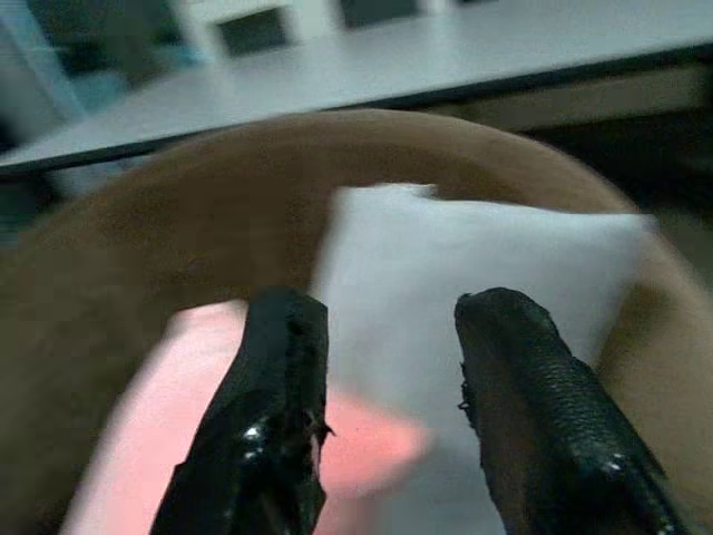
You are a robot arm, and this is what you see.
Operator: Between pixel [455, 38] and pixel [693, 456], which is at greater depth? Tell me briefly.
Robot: Looks like pixel [455, 38].
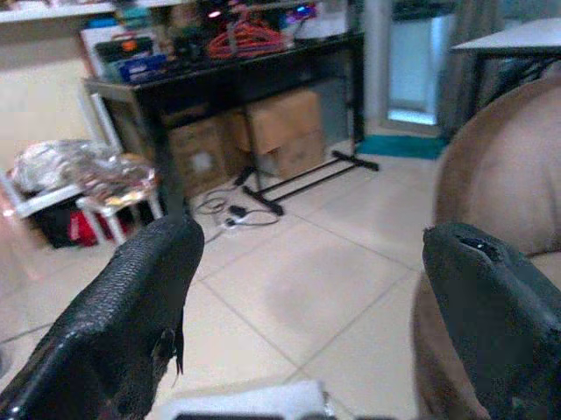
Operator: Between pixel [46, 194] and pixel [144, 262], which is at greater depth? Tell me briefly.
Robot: Looks like pixel [46, 194].
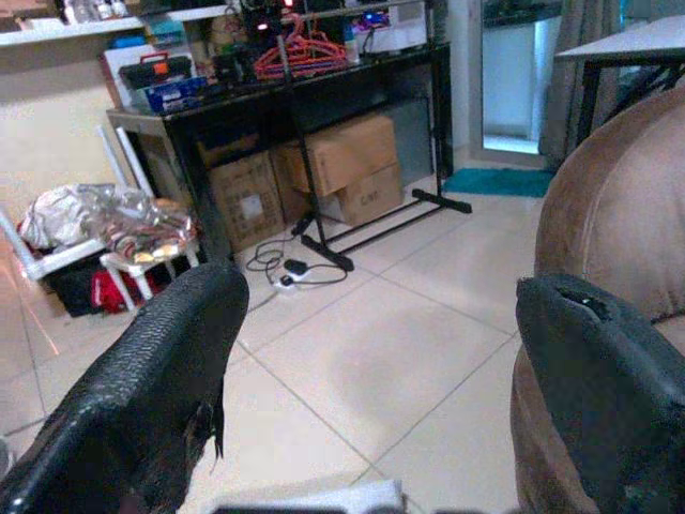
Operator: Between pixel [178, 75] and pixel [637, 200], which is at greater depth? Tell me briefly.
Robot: Looks like pixel [178, 75].
